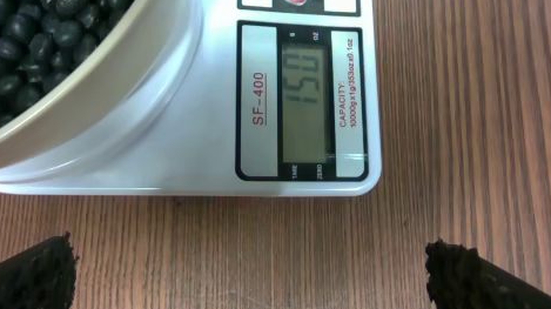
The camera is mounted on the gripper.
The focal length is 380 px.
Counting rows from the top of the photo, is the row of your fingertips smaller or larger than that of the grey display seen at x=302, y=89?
Larger.
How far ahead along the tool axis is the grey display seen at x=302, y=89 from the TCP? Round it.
~8 cm.
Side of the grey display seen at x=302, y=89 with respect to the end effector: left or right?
Right.
